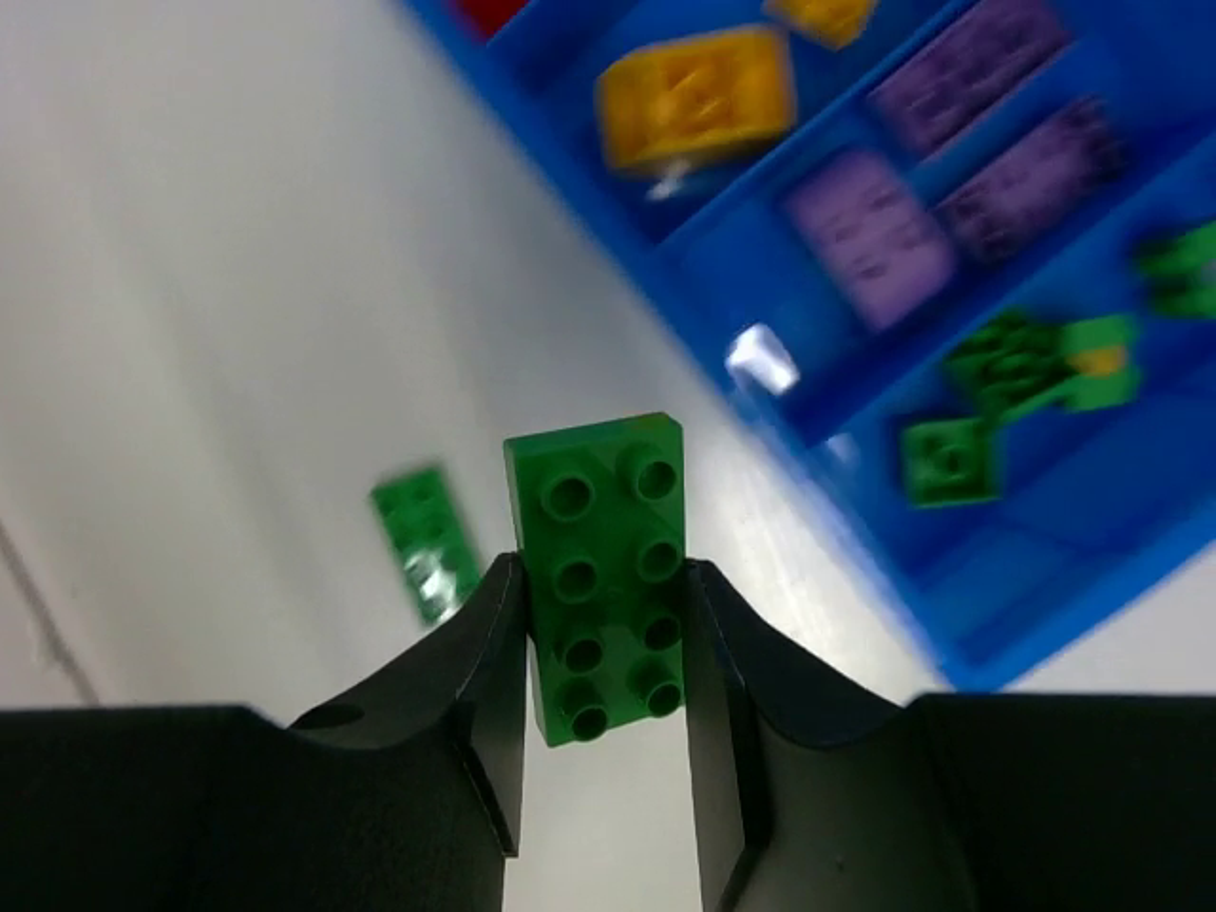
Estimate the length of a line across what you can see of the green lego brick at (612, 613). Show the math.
Real span ≈ 5.6 cm
Edges: (590, 425), (626, 724)
Apparent span = √((626 - 590)² + (724 - 425)²) = 301 px
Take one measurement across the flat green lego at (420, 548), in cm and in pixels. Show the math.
Real span ≈ 3.2 cm
Edges: (396, 558), (464, 530)
Apparent span = √((464 - 396)² + (558 - 530)²) = 74 px
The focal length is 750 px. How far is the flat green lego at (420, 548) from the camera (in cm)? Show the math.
Distance = focal length × real span / apparent span = 750 × 3.2 / 74 = 32.4 cm
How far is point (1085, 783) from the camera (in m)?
0.032
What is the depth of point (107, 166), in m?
0.299
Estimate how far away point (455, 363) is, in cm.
30.3
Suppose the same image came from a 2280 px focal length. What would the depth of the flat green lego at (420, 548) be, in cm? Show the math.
Distance = focal length × real span / apparent span = 2280 × 3.2 / 74 = 98.6 cm
